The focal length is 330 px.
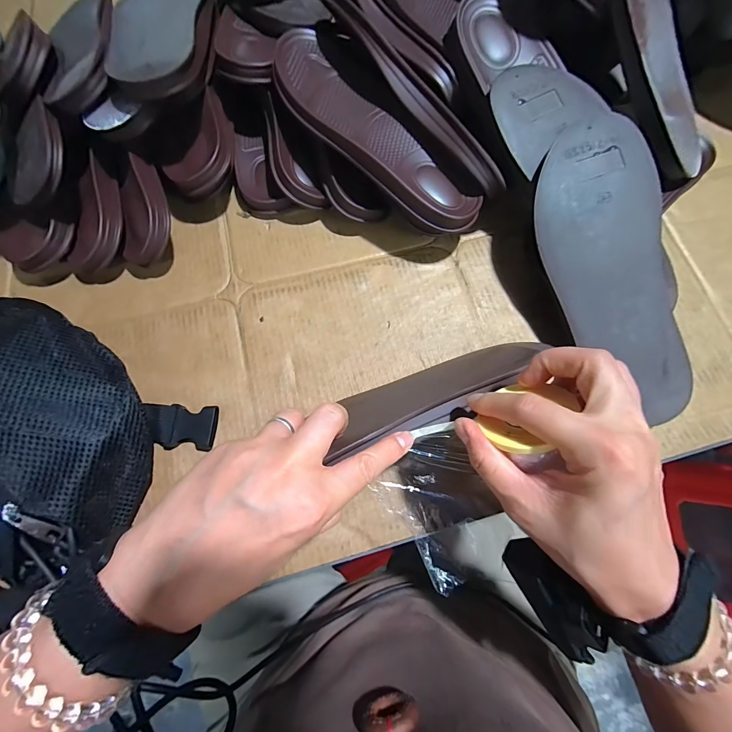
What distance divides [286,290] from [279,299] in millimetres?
13

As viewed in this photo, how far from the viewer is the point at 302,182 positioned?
1.183 feet

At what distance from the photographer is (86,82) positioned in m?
0.295

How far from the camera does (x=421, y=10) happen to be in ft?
1.134

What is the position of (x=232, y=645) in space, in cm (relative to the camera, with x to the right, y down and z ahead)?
(-14.6, 30.6, 36.3)

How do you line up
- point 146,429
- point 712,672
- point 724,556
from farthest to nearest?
1. point 724,556
2. point 146,429
3. point 712,672

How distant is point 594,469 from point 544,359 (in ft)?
0.223

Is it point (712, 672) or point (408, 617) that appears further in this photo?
point (408, 617)

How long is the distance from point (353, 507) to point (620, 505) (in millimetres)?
199

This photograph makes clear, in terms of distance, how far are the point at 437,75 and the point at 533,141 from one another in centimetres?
13.1

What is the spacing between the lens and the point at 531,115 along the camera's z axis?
306mm

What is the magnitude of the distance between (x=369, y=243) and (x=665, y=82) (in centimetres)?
30.7

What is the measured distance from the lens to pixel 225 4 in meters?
0.368

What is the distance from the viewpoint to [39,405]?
25.5 centimetres

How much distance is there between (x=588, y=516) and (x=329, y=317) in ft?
0.863

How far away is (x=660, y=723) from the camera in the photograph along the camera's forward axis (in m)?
0.216

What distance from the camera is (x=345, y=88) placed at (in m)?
0.342

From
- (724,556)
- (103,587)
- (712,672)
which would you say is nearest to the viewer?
(103,587)

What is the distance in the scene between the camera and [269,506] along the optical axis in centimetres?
15.6

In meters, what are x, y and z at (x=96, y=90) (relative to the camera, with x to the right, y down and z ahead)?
(-0.246, -0.251, 0.303)

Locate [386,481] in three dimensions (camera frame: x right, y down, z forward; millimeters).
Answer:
(18, 104, 297)

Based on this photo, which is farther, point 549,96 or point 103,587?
point 549,96

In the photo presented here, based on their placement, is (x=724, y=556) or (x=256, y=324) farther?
(x=724, y=556)
